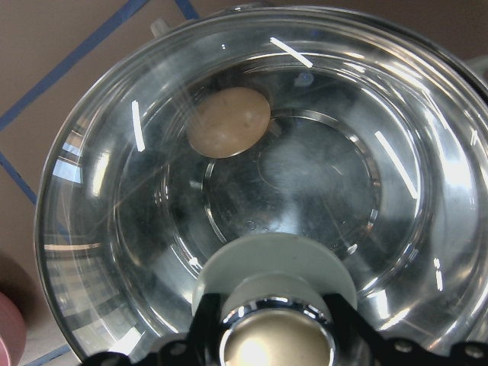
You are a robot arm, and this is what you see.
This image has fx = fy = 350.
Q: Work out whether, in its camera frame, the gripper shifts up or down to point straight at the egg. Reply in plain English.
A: Per the wrist feed, pointing the jaws at the egg needs a move up.
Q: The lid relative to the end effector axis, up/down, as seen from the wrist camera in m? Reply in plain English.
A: The up/down offset of the lid from the tool axis, in the gripper frame, is 0.063 meters up.
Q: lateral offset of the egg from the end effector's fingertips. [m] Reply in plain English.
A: Measured sideways from the fingers, the position of the egg is 0.022 meters left.
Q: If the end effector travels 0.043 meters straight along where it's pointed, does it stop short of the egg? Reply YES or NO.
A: YES
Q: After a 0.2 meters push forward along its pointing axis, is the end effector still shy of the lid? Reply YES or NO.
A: NO
